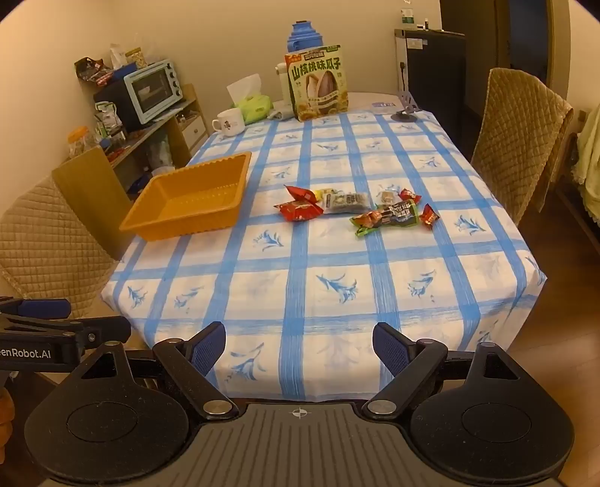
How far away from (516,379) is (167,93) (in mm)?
1794

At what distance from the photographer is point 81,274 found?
0.887m

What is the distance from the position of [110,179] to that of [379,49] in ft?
4.777

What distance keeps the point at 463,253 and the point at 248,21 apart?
1.548 metres

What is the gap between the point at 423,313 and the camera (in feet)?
1.091

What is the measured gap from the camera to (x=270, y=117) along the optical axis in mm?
917

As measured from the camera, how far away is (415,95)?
3.462 feet

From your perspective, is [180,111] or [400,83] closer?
[400,83]

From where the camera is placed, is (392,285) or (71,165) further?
(71,165)

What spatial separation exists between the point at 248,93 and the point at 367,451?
1095 mm

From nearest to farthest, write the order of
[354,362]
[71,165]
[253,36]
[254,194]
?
[354,362]
[254,194]
[71,165]
[253,36]

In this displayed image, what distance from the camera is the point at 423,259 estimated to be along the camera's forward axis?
1.288 ft

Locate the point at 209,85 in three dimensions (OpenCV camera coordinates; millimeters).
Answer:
(-549, -1051, 1402)

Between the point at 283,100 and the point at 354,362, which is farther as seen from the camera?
the point at 283,100

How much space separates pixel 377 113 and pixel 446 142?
0.955 ft

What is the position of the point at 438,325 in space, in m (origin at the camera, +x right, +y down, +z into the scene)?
(0.176, 0.084, 0.317)

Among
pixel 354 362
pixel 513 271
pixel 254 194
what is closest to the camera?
pixel 354 362

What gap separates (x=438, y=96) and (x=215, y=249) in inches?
47.87

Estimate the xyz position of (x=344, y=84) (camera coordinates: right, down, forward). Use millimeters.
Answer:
(149, -583, 794)

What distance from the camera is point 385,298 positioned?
14.14 inches

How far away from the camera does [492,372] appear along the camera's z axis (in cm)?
6.8

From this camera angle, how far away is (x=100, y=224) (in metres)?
1.082

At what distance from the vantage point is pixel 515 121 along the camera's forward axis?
2.278 feet
